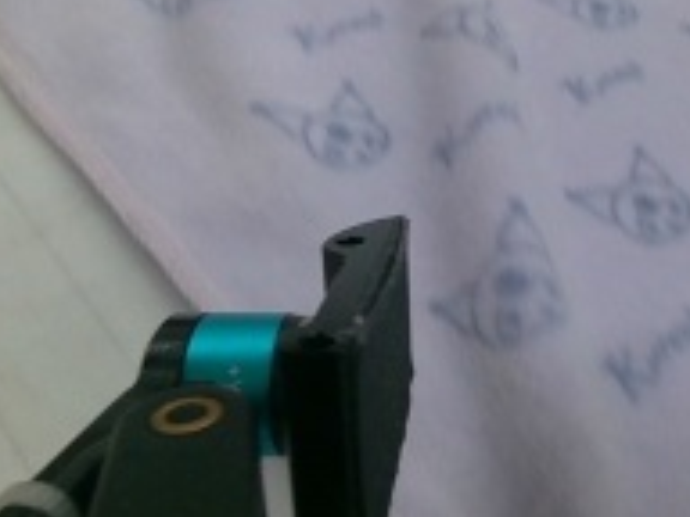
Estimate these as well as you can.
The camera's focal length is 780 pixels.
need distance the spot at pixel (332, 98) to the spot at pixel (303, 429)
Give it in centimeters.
12.8

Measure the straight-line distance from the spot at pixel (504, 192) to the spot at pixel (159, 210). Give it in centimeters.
7.2

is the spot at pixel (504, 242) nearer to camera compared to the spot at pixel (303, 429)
Nope.

